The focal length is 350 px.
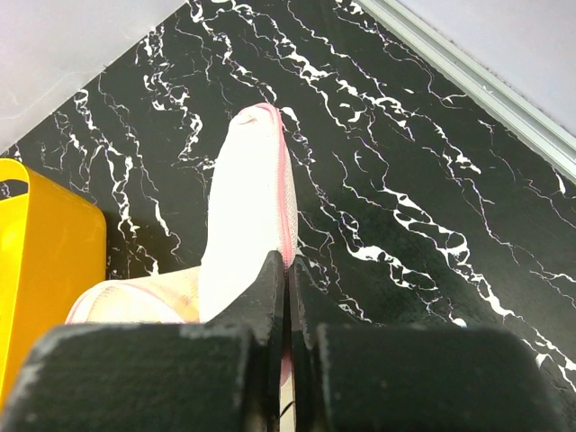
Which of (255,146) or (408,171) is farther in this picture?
(408,171)

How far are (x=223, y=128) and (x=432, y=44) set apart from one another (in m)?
0.258

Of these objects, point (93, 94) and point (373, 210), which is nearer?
point (373, 210)

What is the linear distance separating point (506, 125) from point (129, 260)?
1.423ft

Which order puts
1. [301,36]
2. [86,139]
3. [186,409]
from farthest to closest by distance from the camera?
[86,139]
[301,36]
[186,409]

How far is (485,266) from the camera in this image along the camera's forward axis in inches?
12.07

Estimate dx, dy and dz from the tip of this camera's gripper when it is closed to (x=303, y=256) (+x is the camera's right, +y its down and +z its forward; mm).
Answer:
(14, 18, 208)

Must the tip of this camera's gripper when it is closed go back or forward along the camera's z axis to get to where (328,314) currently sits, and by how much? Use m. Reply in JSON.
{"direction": "back", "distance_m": 0.063}

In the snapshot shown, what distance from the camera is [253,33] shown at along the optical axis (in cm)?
46.9

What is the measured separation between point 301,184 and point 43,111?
0.445 meters

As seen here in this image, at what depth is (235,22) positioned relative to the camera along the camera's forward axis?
0.485 meters

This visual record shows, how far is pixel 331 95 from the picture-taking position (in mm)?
404

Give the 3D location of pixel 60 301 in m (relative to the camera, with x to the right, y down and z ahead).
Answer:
(-0.226, 0.079, 0.341)

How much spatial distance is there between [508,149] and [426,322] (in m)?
0.180

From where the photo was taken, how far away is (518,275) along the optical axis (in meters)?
0.297

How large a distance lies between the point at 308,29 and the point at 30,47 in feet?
1.227

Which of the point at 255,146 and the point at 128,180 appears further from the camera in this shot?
the point at 128,180

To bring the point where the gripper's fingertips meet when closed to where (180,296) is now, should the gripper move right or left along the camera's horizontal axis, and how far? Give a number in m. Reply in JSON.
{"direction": "left", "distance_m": 0.083}

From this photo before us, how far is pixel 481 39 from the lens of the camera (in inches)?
14.43

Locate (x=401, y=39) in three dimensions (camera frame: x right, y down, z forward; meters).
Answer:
(0.126, -0.207, 0.399)

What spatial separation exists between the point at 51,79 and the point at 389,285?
0.552 metres

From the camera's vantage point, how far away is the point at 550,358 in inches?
1.27

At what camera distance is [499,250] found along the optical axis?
0.307m

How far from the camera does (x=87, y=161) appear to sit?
491 millimetres

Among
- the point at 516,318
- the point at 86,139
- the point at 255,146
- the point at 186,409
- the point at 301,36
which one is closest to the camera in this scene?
the point at 186,409

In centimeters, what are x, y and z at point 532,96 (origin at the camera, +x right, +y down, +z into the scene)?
(23.2, -11.9, 33.5)

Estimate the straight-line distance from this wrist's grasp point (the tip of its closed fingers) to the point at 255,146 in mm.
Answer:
60
